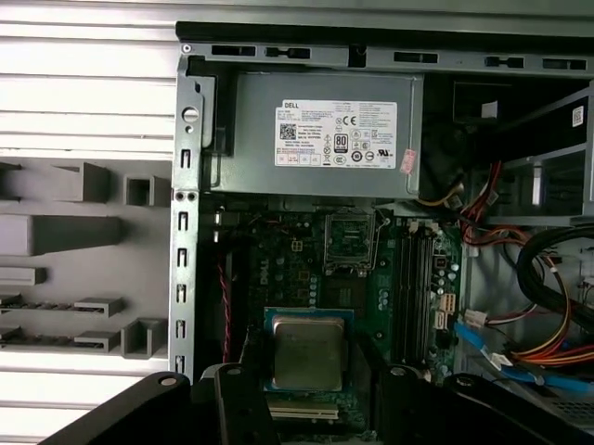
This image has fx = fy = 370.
estimated 3D distance, pixel (576, 288) to the grey power-supply box located at (324, 130): 357 mm
camera-nearest of the cpu located at (305, 349) and the grey power-supply box located at (324, 130): The cpu
nearest pick (the square black socket located at (351, 240), pixel (350, 83)): Pixel (350, 83)
pixel (586, 253) range from camera: 390 mm
camera-to-pixel (159, 344) distance: 372 mm
pixel (514, 63) camera depth: 225 mm
